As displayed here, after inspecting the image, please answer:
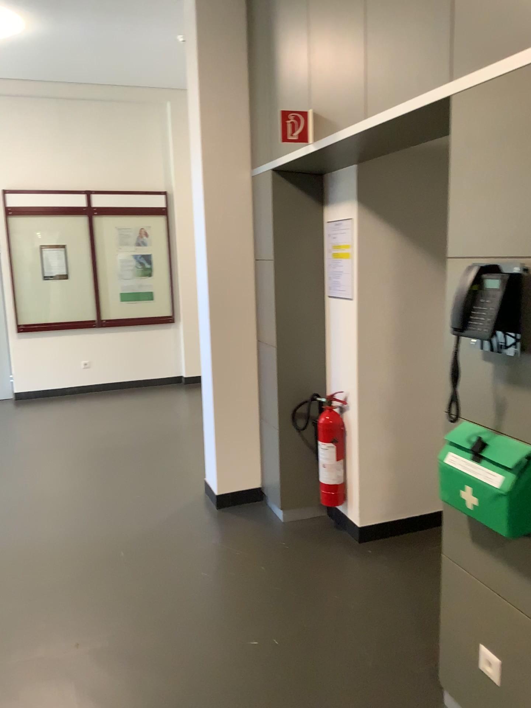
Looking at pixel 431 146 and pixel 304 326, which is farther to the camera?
pixel 304 326

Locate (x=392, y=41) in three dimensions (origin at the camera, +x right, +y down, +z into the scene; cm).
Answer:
(46, -108, 209)

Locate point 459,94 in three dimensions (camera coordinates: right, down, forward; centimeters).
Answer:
(59, -76, 178)

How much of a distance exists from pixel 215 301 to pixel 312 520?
148cm

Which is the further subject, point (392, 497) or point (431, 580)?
point (392, 497)

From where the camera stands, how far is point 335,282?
338 centimetres

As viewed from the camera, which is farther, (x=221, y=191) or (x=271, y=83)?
(x=221, y=191)

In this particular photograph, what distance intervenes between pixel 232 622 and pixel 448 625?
100 centimetres

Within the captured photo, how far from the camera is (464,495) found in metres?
1.70

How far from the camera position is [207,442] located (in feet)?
12.7

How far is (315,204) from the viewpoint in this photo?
3334 millimetres

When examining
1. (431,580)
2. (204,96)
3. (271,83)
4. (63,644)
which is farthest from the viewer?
(204,96)

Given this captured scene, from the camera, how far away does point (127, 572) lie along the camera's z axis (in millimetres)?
3027

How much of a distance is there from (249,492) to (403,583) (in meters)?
1.25

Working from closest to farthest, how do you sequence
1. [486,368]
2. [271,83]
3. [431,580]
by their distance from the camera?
[486,368], [431,580], [271,83]

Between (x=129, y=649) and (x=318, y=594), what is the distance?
2.94 ft

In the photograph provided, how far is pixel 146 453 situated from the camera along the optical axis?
4.83 m

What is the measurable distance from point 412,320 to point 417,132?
1.17 meters

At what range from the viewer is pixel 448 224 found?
5.95 ft

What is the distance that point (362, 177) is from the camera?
2992 millimetres

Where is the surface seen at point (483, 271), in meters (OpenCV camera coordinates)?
(0.60, -0.21, 1.61)

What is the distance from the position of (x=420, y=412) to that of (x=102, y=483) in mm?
2299

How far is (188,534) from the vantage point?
3.44 m
